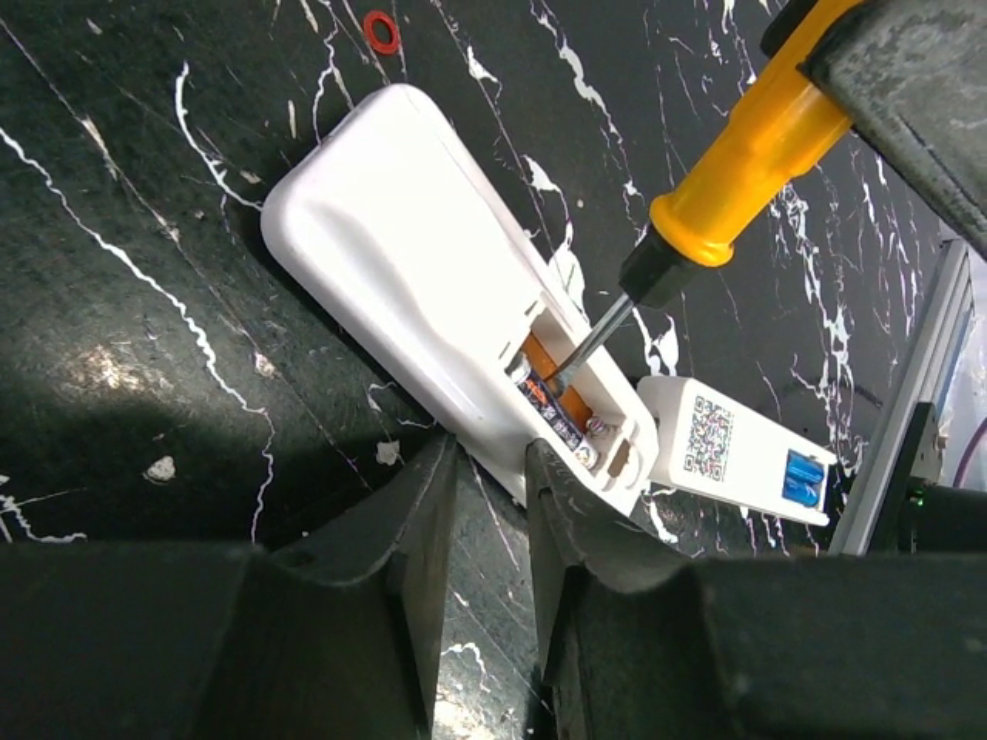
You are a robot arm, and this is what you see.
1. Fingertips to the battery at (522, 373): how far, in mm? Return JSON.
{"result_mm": 22}
